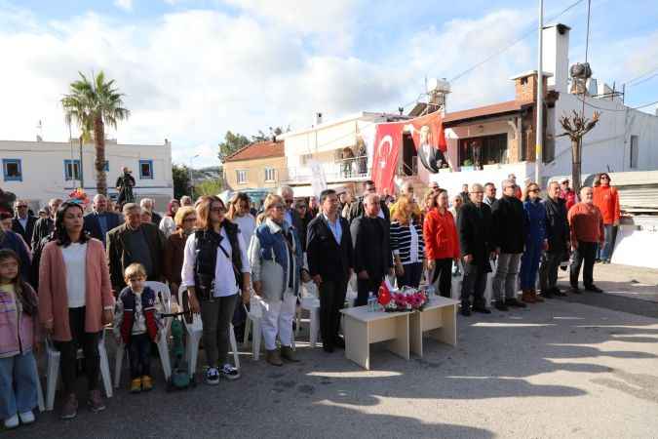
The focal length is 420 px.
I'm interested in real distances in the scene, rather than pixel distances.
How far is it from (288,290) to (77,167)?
1163 inches

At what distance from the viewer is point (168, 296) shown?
473cm

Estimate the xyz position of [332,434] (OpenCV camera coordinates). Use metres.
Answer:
(0.03, 1.66, 3.26)

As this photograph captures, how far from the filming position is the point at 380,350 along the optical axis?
5.04 m

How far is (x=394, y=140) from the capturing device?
1680 cm

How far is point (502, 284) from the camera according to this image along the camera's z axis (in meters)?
6.67

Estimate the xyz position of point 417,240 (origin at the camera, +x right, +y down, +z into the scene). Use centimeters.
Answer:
(123, 29, 588)

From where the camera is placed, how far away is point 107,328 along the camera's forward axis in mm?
6012

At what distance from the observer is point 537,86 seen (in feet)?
49.9

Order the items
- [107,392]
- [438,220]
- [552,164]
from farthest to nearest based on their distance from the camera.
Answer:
[552,164] → [438,220] → [107,392]

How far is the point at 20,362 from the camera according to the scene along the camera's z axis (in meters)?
3.55

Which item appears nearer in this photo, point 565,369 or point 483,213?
point 565,369

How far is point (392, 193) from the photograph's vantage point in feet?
54.6

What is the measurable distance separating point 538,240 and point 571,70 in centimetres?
1462

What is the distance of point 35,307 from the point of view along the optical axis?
362 cm

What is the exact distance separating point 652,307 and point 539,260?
171cm

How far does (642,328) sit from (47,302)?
22.3 feet

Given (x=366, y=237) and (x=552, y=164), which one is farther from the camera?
(x=552, y=164)

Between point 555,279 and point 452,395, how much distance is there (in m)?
4.37

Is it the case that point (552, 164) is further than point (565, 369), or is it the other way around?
point (552, 164)

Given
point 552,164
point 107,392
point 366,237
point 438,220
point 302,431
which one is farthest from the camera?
point 552,164

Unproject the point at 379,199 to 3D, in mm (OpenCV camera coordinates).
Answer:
(636, -251, 5309)

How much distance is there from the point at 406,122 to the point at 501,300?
11716 mm
